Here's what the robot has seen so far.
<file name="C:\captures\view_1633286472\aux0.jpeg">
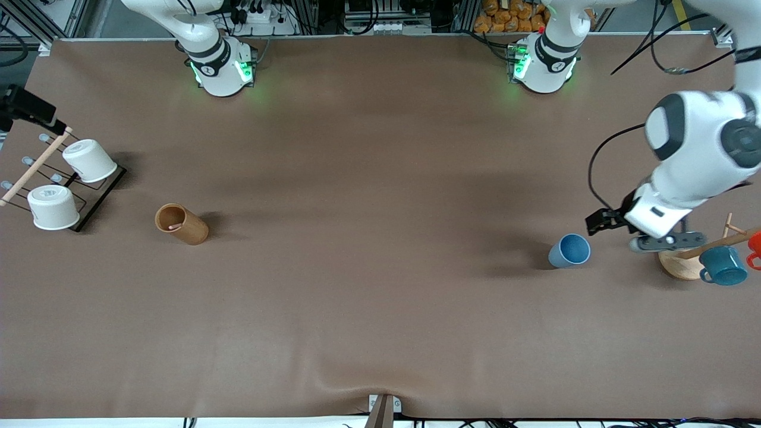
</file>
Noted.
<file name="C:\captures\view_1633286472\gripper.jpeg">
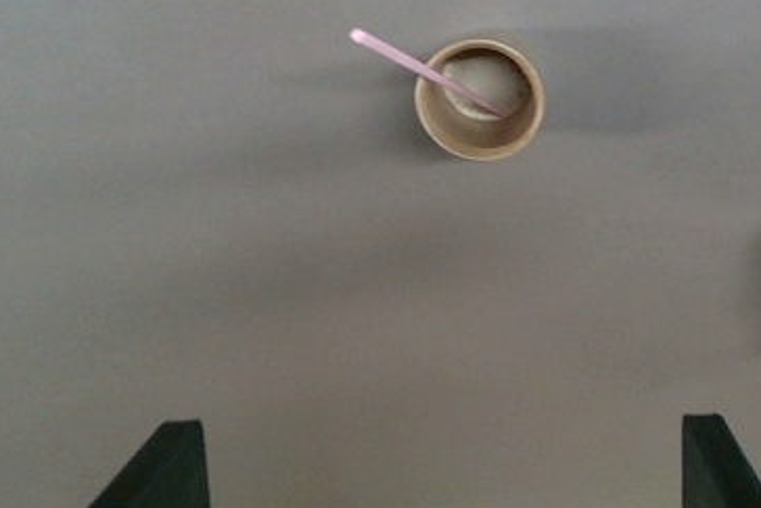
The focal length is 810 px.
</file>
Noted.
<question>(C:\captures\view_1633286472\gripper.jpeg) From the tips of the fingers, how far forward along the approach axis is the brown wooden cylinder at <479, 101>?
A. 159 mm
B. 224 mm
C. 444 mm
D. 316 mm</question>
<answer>C</answer>
